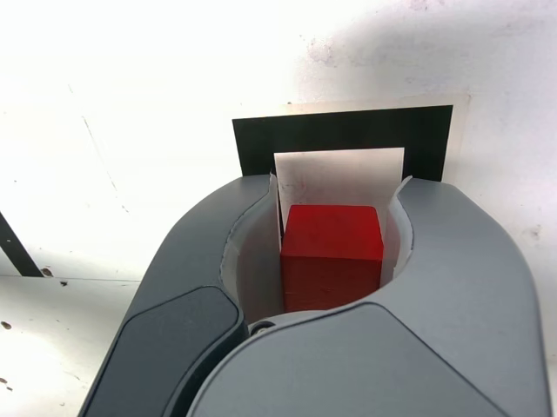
Q1. Please determine whether the spot at (366, 112) is closer to the camera than the spot at (408, 17). (Y/N)
A1. N.

Q2. camera to the spot at (481, 162) distance pls
[cm] No need to be exact. Say it as you would aloud.
A2. Fifteen centimetres.

Q3. Next, the distance between the spot at (143, 256) and the spot at (161, 209). [cm] No need to be exact. Say it as you would aloud.
A3. Four centimetres.

Q4. Is the spot at (173, 318) farther from the camera than the spot at (143, 256)? (Y/N)
A4. N.

Q5. Work out how far the spot at (161, 209) is from the camera's viewpoint. [cm] No need to be exact. Say it as you would aloud.
A5. Twenty centimetres.

Q6. Check whether the distance from the camera to the spot at (83, 102) exceeds 11 centimetres. (Y/N)
A6. Y.

Q7. What's the length of the vector from the spot at (408, 17) to the spot at (173, 318), in cm? No need to be exact. Say it as you would aloud.
A7. Thirteen centimetres.

